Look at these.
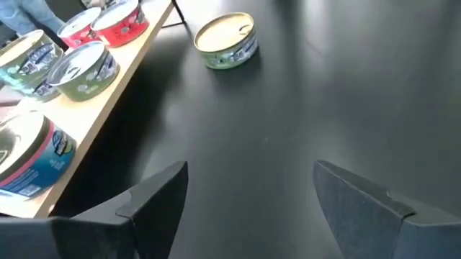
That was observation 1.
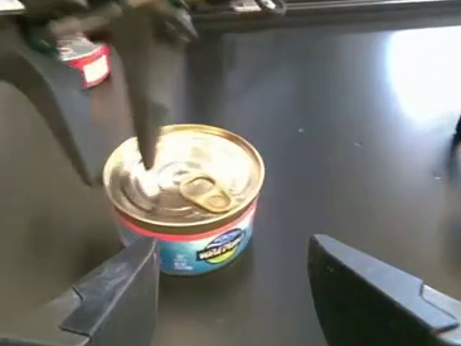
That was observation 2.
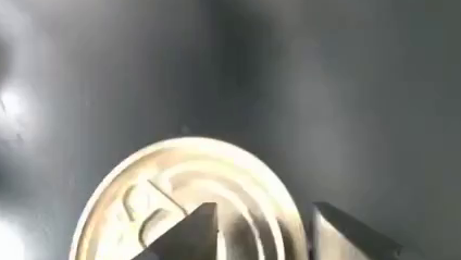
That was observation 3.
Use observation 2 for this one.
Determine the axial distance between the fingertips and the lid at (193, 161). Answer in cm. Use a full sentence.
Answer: The axial distance from the jaws to the lid at (193, 161) is 11 cm.
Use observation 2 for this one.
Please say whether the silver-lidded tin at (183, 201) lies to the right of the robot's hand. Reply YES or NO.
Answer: NO
